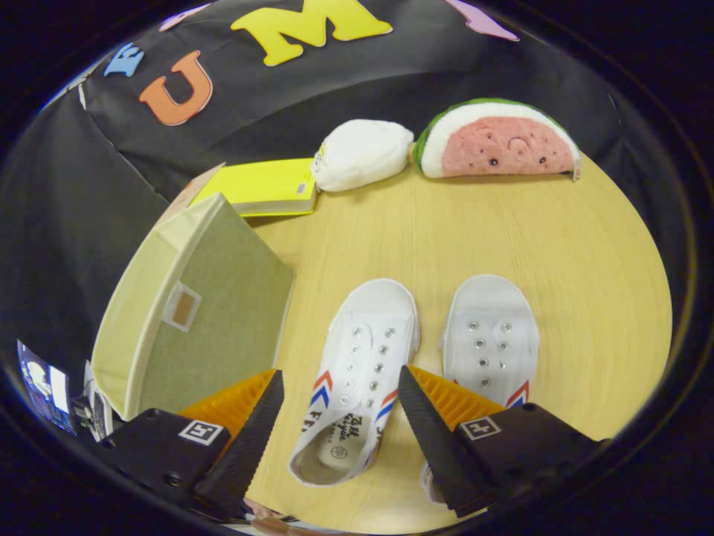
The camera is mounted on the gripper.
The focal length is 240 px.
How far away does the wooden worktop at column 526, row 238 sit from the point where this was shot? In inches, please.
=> approximately 9.7 inches
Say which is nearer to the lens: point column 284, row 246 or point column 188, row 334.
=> point column 188, row 334
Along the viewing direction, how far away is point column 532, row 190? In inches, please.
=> approximately 11.2 inches
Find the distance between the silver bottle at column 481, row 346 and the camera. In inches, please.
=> silver bottle not visible
